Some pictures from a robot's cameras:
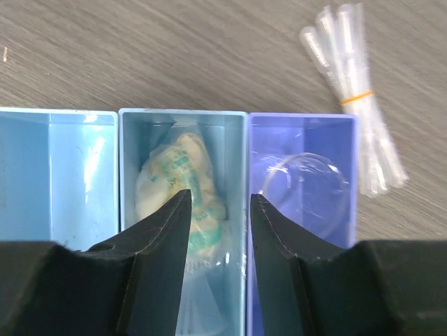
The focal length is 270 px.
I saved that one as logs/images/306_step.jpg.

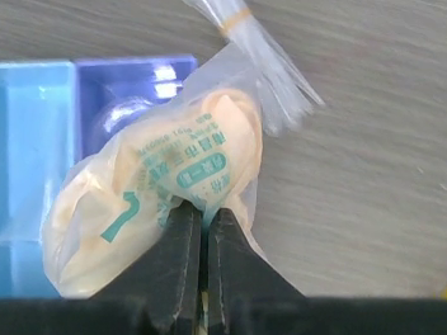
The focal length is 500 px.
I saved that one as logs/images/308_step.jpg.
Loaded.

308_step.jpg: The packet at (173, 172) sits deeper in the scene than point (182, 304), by 5 cm.
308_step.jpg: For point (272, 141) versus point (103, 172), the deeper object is point (272, 141).
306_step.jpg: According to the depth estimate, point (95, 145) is 22 cm from the camera.
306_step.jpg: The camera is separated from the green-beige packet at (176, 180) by 19 cm.
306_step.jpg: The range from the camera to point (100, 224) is 22 cm.
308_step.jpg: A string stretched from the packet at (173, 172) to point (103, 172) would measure 2 cm.
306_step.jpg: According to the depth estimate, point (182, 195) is 14 cm from the camera.
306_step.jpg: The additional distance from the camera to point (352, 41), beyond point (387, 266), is 18 cm.
